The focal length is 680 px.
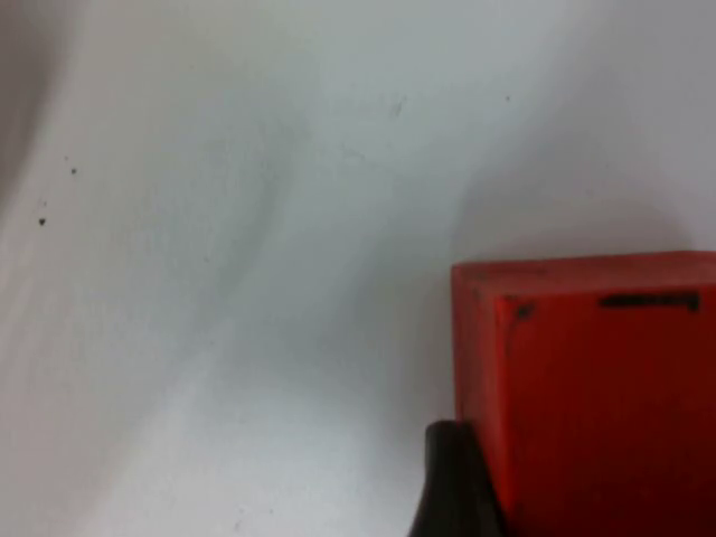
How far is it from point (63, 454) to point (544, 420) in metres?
0.104

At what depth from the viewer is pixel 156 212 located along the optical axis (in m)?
0.140

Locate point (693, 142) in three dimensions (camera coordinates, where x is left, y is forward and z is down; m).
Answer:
(-0.066, 0.135, -0.029)

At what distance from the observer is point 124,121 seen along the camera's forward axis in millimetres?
139

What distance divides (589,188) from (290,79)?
6.3cm

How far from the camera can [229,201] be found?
0.139m

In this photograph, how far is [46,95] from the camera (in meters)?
0.138

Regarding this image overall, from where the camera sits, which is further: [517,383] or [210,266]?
[210,266]

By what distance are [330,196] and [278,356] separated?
1.38 inches

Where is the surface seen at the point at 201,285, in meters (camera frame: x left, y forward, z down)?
(0.032, 0.141, 0.000)

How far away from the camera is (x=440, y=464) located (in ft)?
0.322

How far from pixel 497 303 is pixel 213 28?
3.30 inches

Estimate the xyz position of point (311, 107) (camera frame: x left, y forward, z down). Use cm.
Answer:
(0.9, 13.7, -3.6)

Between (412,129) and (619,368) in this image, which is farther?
(412,129)

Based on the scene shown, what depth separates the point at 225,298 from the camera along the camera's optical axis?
0.142m

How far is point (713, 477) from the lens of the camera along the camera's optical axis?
0.304ft

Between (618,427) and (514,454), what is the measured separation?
0.047 feet

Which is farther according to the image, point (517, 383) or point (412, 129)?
point (412, 129)

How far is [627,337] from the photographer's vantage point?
0.092 metres

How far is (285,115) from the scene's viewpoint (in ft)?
0.450
